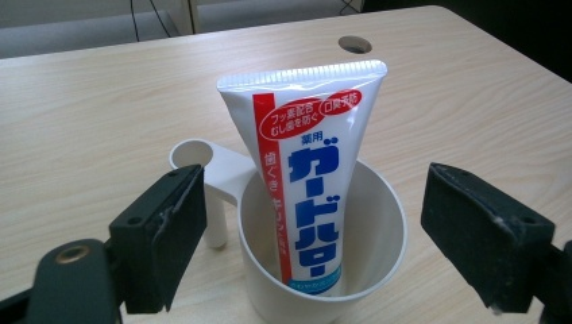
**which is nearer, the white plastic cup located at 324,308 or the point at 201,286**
the white plastic cup located at 324,308

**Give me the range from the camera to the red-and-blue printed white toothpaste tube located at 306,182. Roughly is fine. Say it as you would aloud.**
twelve centimetres

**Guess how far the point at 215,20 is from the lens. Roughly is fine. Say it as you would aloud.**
one hundred fifty-six centimetres

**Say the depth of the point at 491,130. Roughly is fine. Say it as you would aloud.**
thirty-two centimetres

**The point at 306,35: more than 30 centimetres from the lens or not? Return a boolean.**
true

